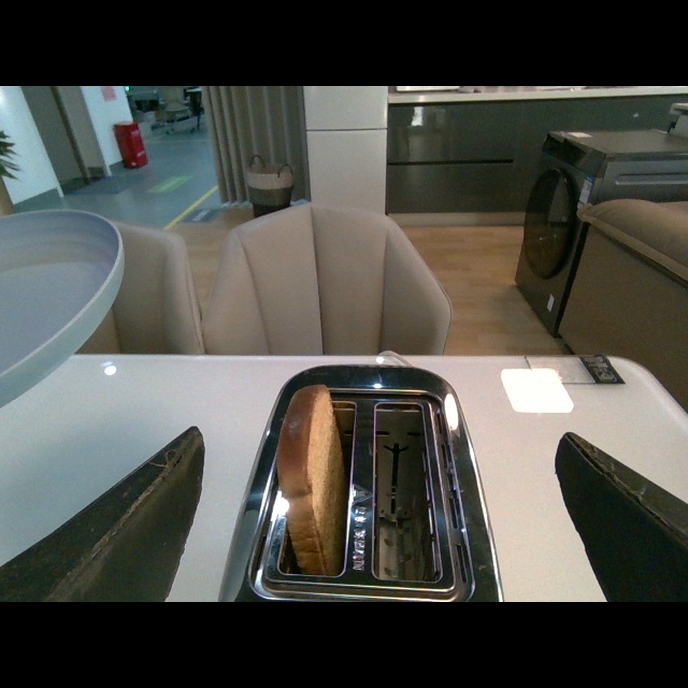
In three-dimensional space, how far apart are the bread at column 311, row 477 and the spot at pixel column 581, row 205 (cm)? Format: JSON {"answer_cm": 200.0}
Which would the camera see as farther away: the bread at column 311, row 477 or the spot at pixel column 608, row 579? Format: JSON {"answer": "bread at column 311, row 477"}
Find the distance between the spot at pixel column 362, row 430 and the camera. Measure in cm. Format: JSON {"answer_cm": 31.2}
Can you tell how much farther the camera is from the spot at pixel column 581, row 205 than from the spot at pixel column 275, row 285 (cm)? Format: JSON {"answer_cm": 95.1}
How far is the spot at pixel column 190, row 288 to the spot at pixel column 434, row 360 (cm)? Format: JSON {"answer_cm": 46.3}
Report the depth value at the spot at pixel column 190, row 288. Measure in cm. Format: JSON {"answer_cm": 79.1}
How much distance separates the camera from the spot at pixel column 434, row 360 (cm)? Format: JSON {"answer_cm": 71.5}
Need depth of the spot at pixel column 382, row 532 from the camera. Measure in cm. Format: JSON {"answer_cm": 41.6}
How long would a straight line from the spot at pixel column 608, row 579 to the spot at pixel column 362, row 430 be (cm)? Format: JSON {"answer_cm": 23.3}
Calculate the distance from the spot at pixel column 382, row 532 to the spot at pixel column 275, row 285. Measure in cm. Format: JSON {"answer_cm": 56.8}
